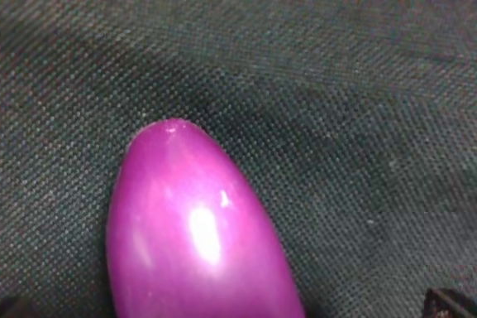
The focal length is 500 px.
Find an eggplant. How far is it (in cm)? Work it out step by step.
Position in the image: (205, 281)
Opposite edges: (114, 301), (281, 246)
Span in the image = sqrt((281 - 114)^2 + (301 - 246)^2) = 176 px
Physical span: about 4.6 cm
Distance from the camera = focal length * physical span / span in the image = 500 * 4.6 / 176 = 13.1 cm
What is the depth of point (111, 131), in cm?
15.5
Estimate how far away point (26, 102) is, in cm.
15.1
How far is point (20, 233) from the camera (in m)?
0.160
